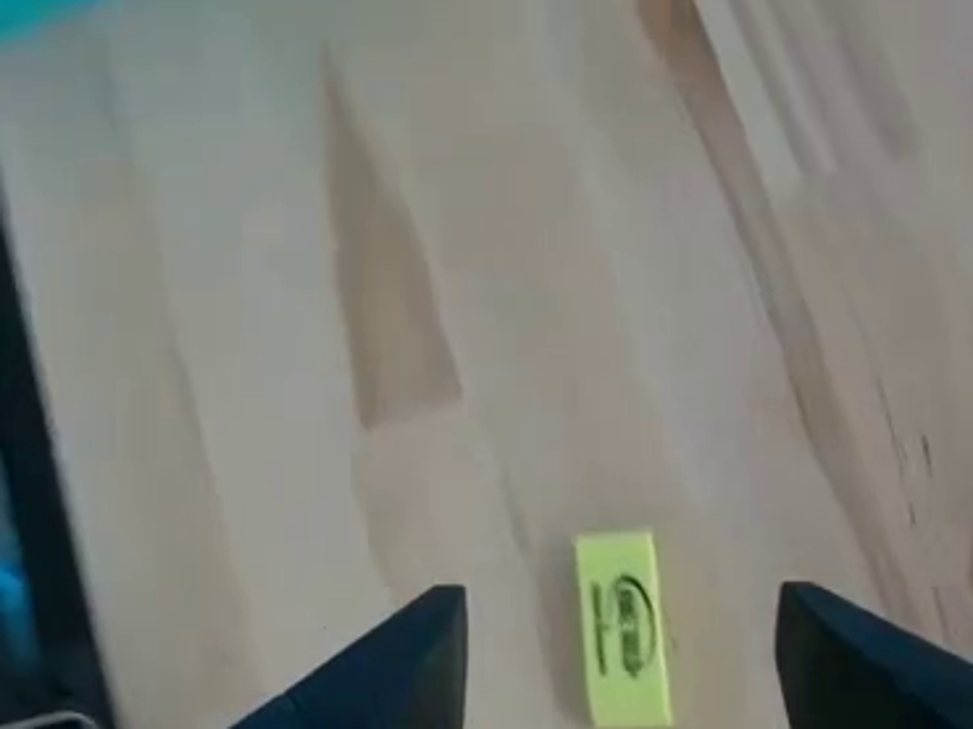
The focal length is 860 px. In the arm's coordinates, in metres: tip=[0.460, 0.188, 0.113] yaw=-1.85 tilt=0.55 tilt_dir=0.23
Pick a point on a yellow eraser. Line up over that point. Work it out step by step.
Yellow eraser: pixel (627, 677)
Going straight down, the gripper lands at: (722, 597)
Gap right in the image ~ -0.023 m
Gap up in the image ~ -0.020 m
Image right, in the arm's axes = (cos(yaw), sin(yaw)) = (cos(-1.85), sin(-1.85)) = (-0.276, -0.961)
Image up, in the arm's axes = (-sin(yaw), cos(yaw)) = (0.961, -0.276)
Move = gap right * image right + gap up * image up = -0.023 * (-0.276, -0.961) + (-0.020) * (0.961, -0.276) = (-0.013, 0.028) m
New position = tip + move = (0.460, 0.188) + (-0.013, 0.028) = (0.447, 0.216) m
Distance to move = sqrt((-0.013)**2 + 0.028**2) = 0.031 m
Lined up before moving (within 0.02 m)? 0.031 >= 0.02, so no
